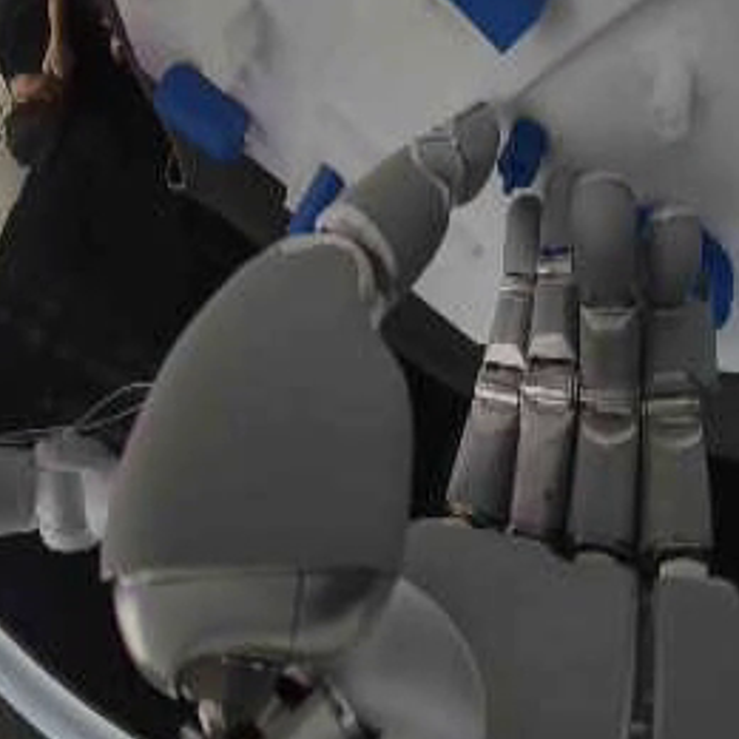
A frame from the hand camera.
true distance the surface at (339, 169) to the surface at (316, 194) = 0.6 inches.
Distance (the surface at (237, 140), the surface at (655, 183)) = 9.3 inches.
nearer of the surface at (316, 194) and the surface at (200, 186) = The surface at (316, 194).
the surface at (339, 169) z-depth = 7.3 inches.
